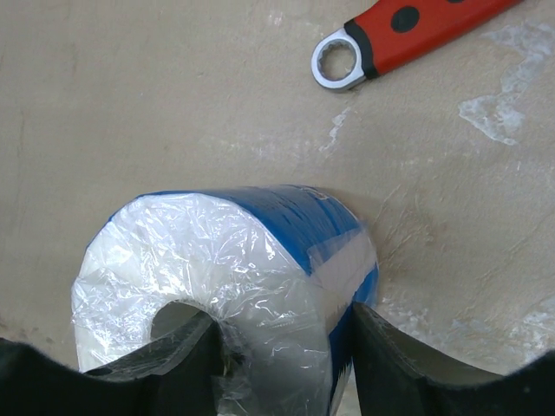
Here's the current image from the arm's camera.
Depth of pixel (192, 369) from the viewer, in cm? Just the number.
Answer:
8.3
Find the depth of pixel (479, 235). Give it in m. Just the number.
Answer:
0.193
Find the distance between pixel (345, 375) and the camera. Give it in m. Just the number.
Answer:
0.130
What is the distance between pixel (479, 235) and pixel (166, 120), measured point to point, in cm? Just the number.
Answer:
21.5
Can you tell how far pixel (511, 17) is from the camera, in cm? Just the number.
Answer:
18.0
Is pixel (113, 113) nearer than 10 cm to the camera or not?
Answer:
No
